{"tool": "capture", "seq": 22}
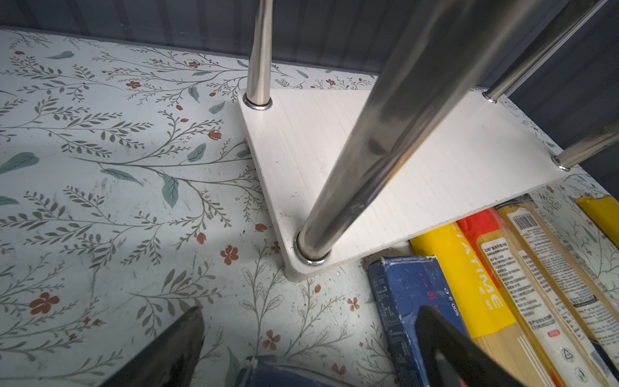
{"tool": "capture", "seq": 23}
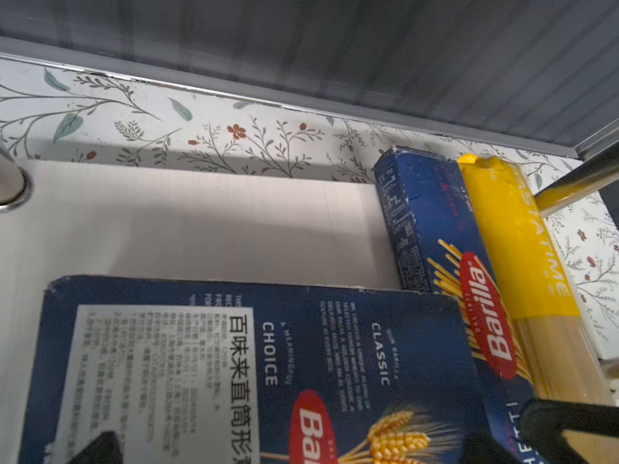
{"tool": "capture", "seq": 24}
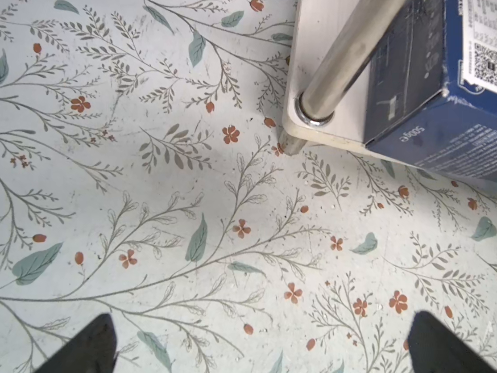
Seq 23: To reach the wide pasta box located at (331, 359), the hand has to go right.
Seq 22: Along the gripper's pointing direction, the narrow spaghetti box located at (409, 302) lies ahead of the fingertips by 7.0cm.
